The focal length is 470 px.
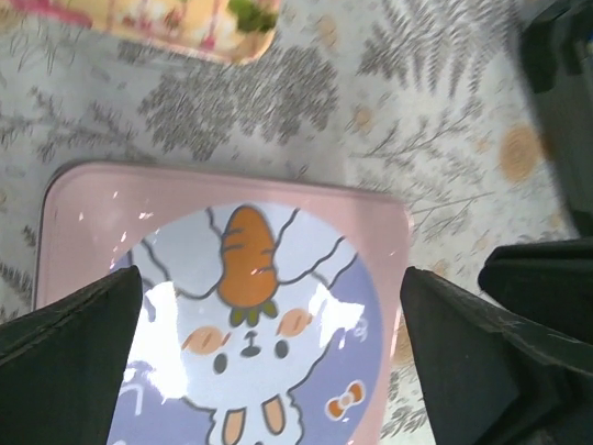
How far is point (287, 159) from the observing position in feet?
0.935

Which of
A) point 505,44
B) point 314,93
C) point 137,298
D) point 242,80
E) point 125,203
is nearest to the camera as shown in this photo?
point 137,298

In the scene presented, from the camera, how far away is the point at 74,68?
0.224 m

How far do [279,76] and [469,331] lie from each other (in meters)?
0.211

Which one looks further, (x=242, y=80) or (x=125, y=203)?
(x=242, y=80)

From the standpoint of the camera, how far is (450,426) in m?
0.111

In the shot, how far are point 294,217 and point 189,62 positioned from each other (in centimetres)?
10.3

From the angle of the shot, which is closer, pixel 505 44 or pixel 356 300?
pixel 356 300

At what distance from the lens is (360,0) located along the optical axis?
0.962 feet

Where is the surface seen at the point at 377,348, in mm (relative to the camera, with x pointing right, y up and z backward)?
(44, -70, -262)

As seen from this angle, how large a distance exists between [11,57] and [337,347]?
0.212 metres

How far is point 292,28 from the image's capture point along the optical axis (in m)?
0.275

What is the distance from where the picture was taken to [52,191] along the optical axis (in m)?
0.173

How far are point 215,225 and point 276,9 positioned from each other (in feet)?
0.410

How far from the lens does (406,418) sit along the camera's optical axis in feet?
1.196

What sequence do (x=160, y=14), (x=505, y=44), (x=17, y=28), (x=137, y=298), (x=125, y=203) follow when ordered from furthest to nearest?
(x=505, y=44) > (x=160, y=14) > (x=17, y=28) > (x=125, y=203) > (x=137, y=298)

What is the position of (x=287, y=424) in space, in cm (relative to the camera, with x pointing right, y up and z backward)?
(-0.5, -10.3, -24.1)

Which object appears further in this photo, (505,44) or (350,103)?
(505,44)

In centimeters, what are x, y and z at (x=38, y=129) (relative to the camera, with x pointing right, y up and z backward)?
(-12.4, 4.5, -22.0)

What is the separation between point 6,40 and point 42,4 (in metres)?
0.023

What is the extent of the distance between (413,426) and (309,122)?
0.815 ft

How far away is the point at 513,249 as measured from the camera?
18.6 cm

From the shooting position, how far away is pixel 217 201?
8.09 inches
